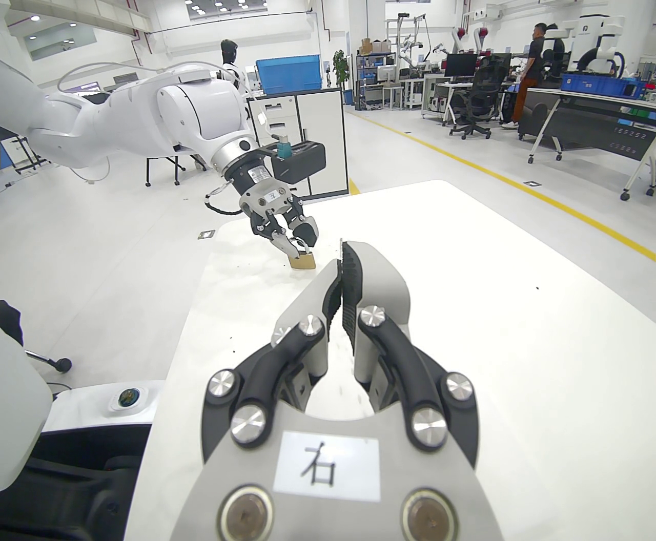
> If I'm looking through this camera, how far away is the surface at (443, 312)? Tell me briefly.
12.5 inches from the camera.
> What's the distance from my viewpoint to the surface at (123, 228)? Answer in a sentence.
The depth is 90.5 inches.
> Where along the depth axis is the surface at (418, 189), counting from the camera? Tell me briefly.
24.8 inches.
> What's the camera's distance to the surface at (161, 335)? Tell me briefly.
47.4 inches, roughly.
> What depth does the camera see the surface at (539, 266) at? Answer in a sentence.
It's 14.4 inches away.
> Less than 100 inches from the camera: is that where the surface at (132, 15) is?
no
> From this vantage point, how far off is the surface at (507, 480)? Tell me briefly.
About 7.1 inches from the camera.
